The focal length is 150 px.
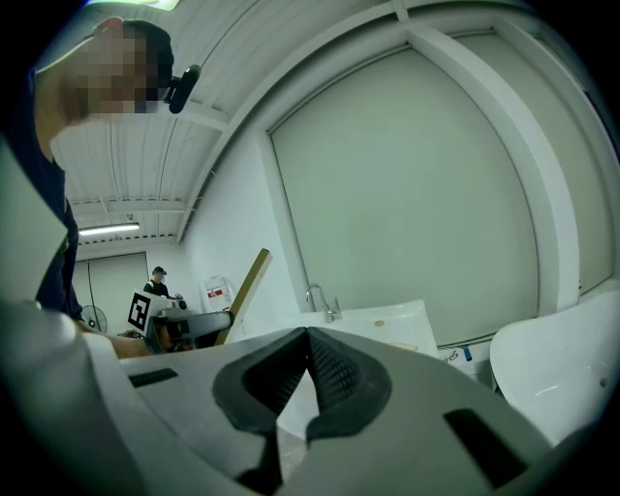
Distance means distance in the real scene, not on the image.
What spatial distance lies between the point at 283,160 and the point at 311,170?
0.348 metres

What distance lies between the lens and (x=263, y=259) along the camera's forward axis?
0.663 ft

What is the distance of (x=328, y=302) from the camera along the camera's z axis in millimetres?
1012

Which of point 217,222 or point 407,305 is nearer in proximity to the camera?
point 407,305

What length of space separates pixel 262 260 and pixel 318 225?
0.849m

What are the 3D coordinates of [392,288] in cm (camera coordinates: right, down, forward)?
(48.1, 23.2, 77.2)

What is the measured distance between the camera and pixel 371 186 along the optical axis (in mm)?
801

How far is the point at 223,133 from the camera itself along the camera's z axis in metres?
1.150

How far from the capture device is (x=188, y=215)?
2343 mm

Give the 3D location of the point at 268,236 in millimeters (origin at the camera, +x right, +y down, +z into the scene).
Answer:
(-317, -88, 1097)

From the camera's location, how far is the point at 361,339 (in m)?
0.077

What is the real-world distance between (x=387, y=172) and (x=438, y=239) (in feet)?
1.541

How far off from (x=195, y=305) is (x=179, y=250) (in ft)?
5.116

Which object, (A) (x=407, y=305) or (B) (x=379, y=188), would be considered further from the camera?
(B) (x=379, y=188)

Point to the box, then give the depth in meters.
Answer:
[248, 286], 0.190 meters

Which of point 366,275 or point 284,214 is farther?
point 284,214

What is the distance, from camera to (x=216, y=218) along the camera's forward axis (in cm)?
168.9

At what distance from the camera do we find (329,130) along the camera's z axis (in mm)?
907
